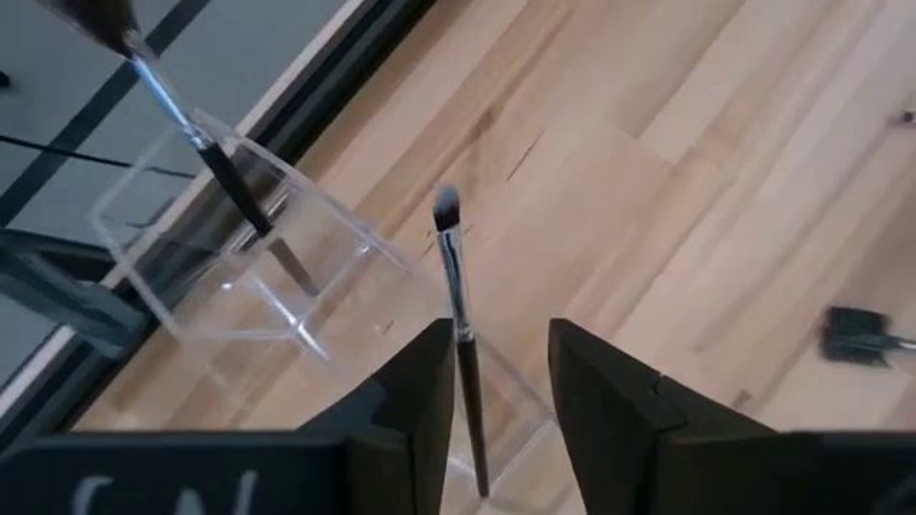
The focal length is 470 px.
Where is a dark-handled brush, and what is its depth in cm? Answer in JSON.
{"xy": [856, 342], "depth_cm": 20.6}
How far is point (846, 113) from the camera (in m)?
0.22
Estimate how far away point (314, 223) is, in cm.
23.6
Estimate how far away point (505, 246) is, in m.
0.23
